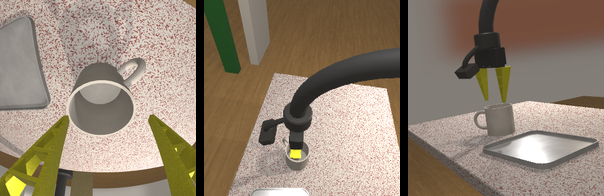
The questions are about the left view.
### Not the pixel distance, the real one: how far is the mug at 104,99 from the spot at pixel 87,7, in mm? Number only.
157

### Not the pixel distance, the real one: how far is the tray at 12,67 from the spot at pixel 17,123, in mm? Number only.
160

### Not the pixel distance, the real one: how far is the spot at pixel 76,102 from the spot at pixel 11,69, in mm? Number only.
151

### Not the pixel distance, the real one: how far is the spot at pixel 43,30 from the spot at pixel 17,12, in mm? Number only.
72

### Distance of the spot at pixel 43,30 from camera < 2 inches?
No.

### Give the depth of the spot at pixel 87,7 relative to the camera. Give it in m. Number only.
0.124

